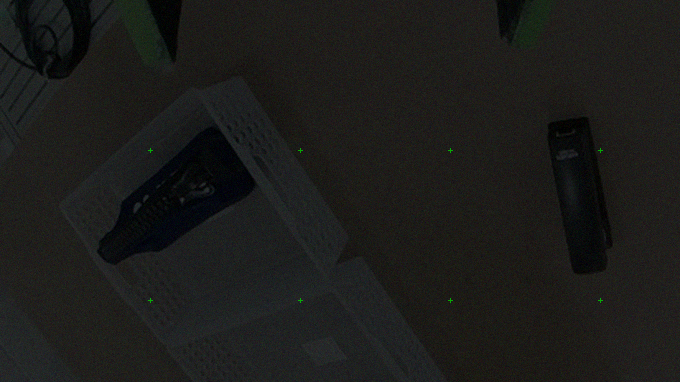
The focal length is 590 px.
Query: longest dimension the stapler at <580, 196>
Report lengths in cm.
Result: 12.1 cm
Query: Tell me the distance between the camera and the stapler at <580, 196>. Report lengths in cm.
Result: 42.0 cm
